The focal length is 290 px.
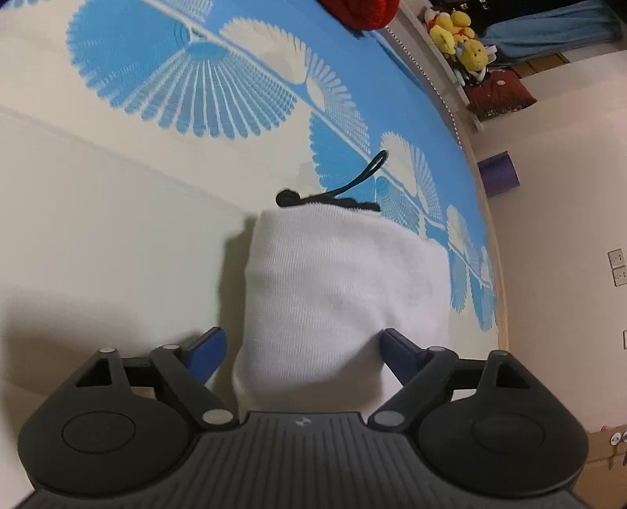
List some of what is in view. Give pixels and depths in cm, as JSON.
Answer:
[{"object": "white garment", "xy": [341, 282], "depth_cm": 14.9}, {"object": "purple roll", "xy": [500, 174], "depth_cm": 120.7}]

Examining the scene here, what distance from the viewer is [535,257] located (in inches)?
42.91

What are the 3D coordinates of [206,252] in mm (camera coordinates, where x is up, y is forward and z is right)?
(5, 184, -66)

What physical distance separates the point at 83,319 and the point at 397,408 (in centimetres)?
15.2

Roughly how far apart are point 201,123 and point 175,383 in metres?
0.199

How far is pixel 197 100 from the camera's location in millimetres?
202

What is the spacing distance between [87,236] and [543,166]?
1755 mm

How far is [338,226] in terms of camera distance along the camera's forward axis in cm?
15.6

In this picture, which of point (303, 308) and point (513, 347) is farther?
point (513, 347)

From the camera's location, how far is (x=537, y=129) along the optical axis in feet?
3.503

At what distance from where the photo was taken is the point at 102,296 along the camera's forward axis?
0.130 m

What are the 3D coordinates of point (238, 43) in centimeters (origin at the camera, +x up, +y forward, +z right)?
(24.2, 25.1, -7.6)

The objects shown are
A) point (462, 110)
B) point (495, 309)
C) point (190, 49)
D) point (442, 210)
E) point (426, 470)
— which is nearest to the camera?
point (426, 470)

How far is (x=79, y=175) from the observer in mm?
128

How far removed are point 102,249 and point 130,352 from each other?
0.060 meters

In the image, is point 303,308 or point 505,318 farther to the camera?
point 505,318

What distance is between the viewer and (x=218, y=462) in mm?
44

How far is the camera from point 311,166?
0.948ft
